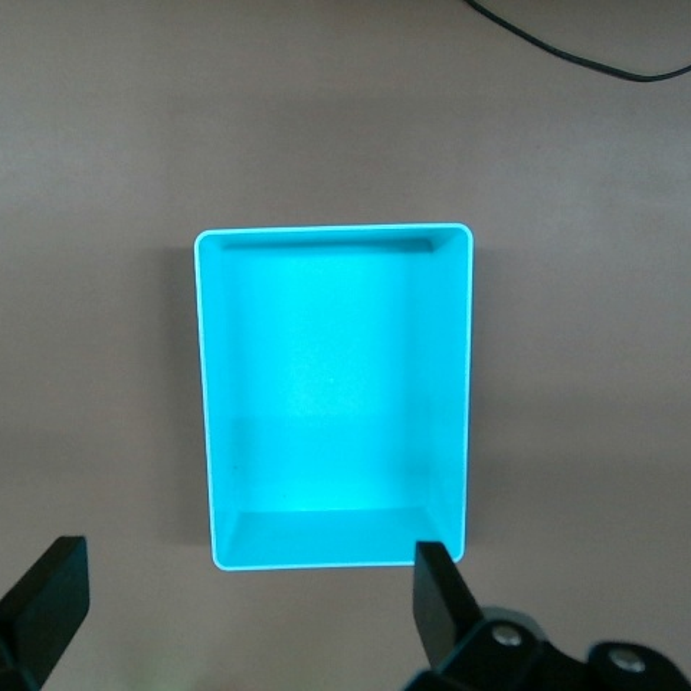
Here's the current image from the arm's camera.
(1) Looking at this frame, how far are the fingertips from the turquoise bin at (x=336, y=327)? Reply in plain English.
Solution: The turquoise bin at (x=336, y=327) sits 17.4 inches from the gripper's fingertips.
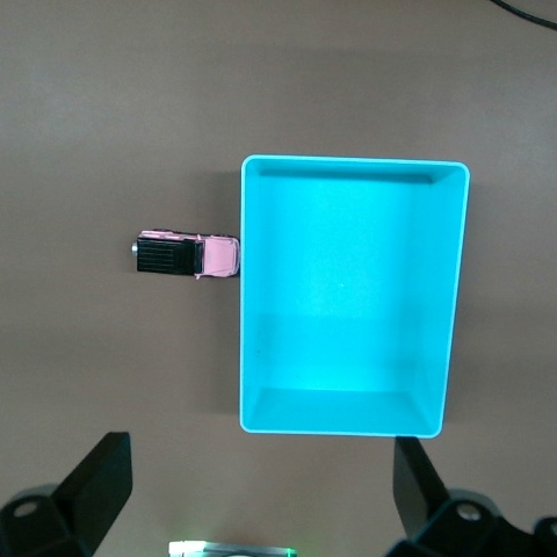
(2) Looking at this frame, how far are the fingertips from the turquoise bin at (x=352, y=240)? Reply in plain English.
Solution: The turquoise bin at (x=352, y=240) sits 17.6 inches from the gripper's fingertips.
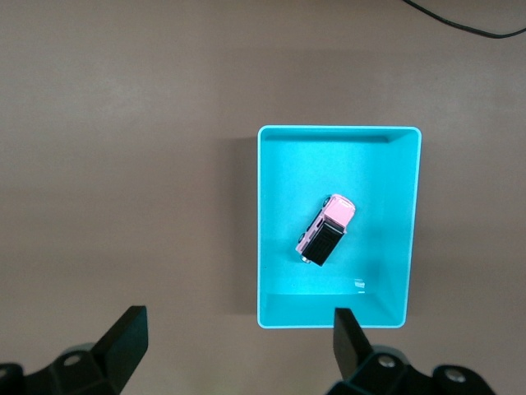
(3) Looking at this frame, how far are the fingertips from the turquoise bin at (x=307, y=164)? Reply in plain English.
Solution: The turquoise bin at (x=307, y=164) sits 17.2 inches from the gripper's fingertips.
